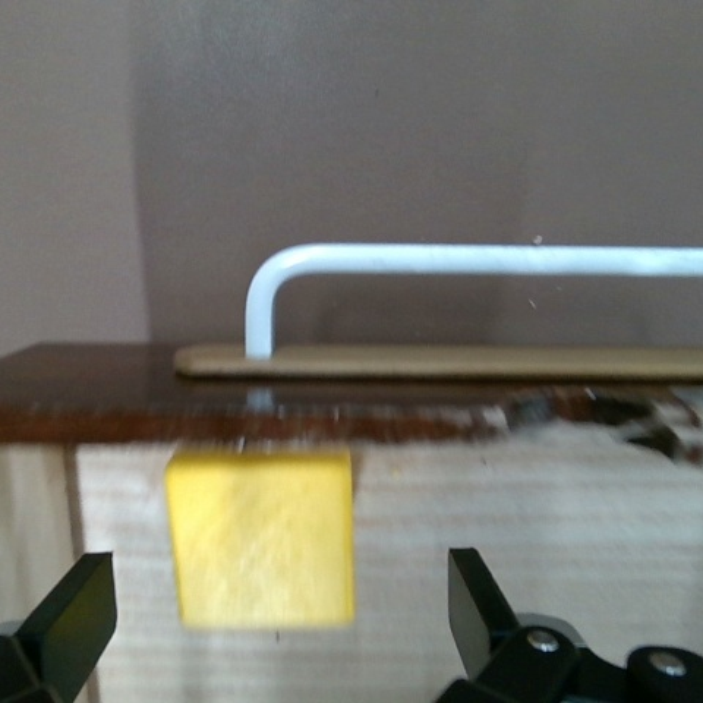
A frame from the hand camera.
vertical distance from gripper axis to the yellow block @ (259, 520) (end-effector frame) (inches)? up by 0.6 inches
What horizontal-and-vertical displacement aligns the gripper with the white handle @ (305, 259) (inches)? right by 0.3 inches, up by 3.4 inches
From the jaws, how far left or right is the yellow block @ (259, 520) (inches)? left by 0.2 inches
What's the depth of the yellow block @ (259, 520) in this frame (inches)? 6.0 inches
